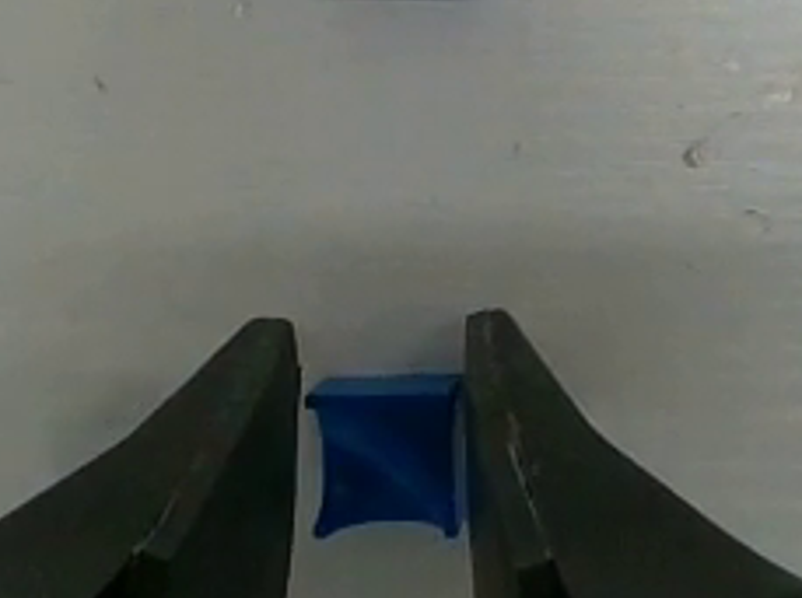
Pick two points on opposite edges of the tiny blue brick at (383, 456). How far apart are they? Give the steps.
Actual size ≈ 1.6 cm
Opposite edges: (383, 379), (383, 519)
Size in pixels = 519 − 379 = 140 px
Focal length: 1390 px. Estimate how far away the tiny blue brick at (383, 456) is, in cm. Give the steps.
Depth = focal length × actual size / size in pixels = 1390 × 1.6 / 140 = 15.9 cm
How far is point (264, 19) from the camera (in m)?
0.156
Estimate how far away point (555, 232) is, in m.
0.152
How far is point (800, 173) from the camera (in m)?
0.147
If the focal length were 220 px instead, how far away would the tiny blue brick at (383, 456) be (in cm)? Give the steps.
Depth = focal length × actual size / size in pixels = 220 × 1.6 / 140 = 2.5 cm
